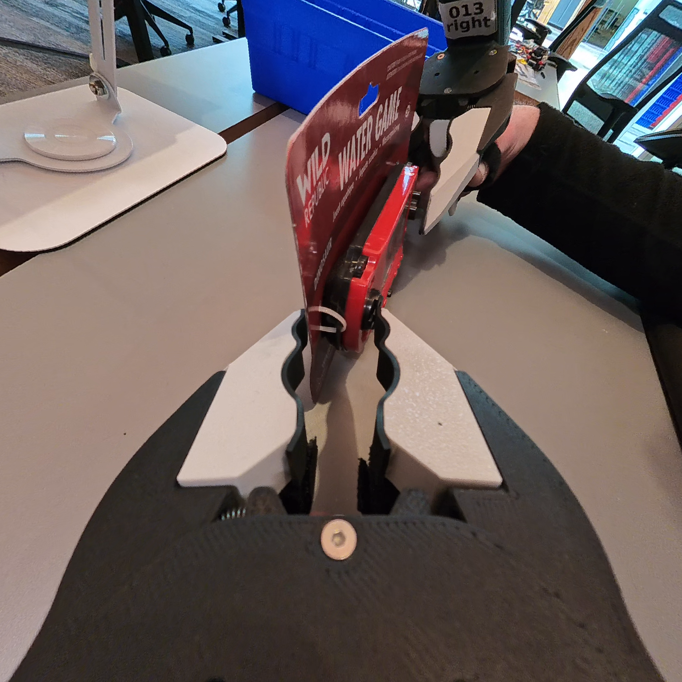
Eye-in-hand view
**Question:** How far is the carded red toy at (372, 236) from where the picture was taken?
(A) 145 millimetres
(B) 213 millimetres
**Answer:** (A) 145 millimetres

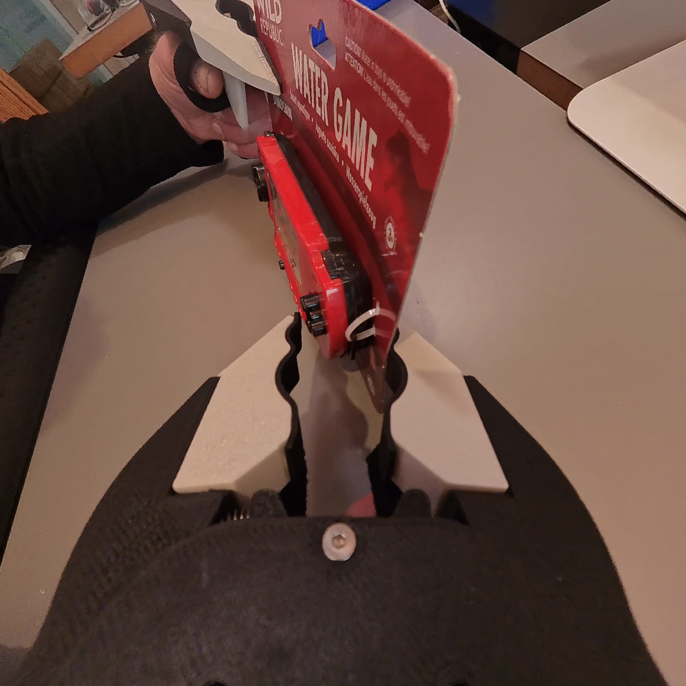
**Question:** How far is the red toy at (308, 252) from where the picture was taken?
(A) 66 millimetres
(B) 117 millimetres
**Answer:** (B) 117 millimetres

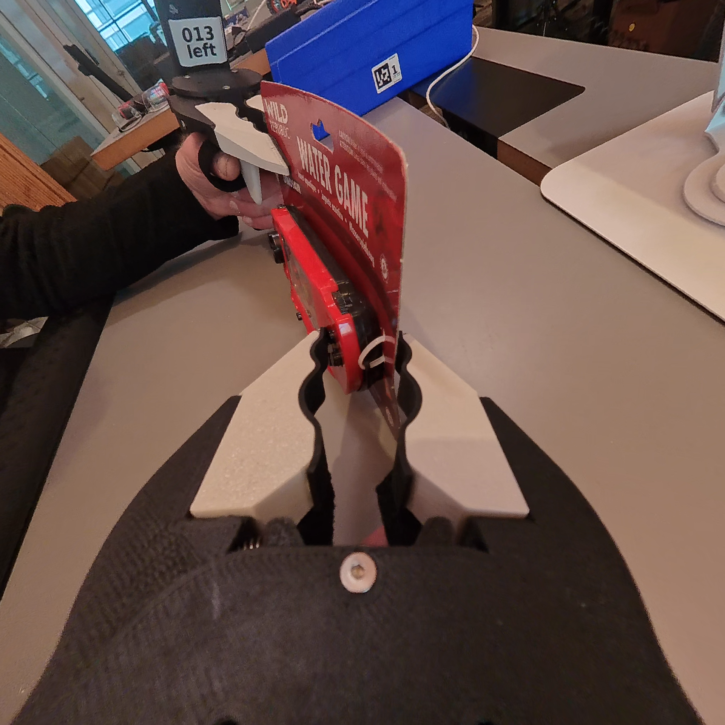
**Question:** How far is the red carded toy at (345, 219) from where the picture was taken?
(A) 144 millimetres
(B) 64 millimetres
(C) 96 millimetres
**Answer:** (A) 144 millimetres

